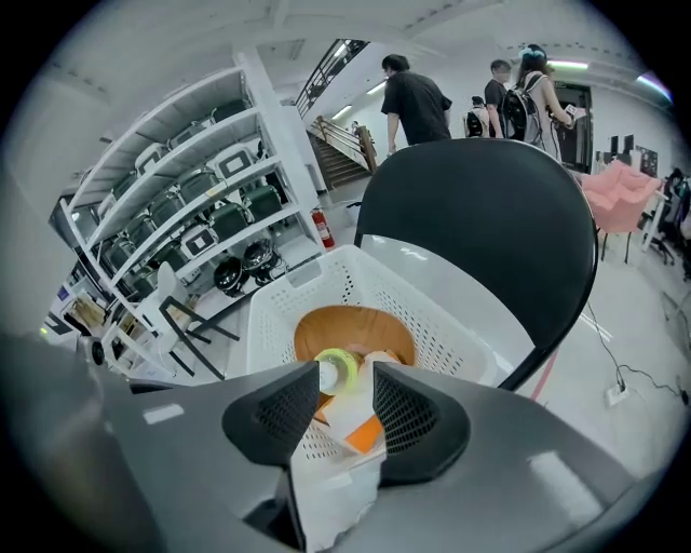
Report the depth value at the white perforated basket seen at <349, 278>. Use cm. 40.2 cm
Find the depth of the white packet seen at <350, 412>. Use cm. 17.7 cm
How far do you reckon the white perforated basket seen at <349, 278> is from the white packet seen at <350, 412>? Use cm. 28.6 cm
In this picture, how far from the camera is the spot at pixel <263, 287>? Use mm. 337 mm
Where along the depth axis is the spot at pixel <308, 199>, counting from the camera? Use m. 1.576 m
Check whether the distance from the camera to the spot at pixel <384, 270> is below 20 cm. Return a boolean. False
